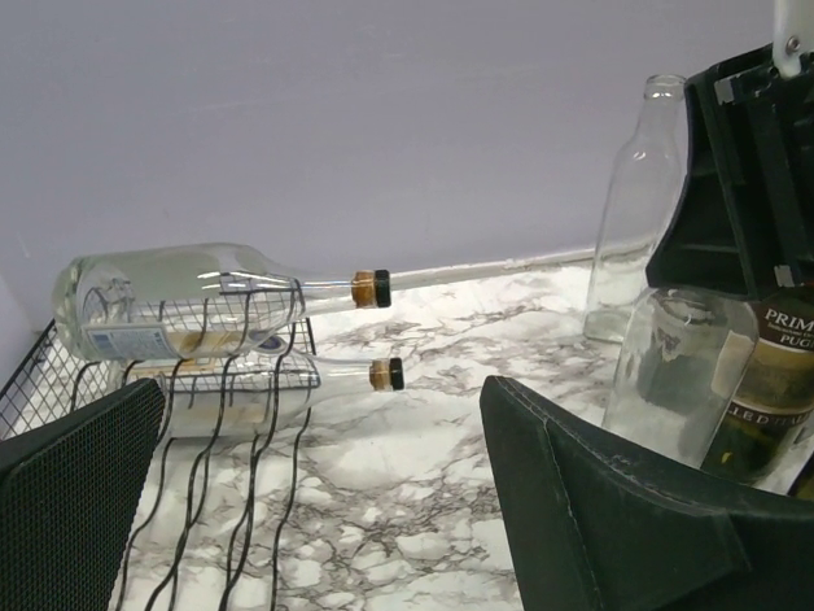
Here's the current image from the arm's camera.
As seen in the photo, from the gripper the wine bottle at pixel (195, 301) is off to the left.
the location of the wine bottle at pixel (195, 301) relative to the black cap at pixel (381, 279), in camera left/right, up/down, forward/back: 14.9 centimeters left, 1.5 centimeters down and 4.2 centimeters forward
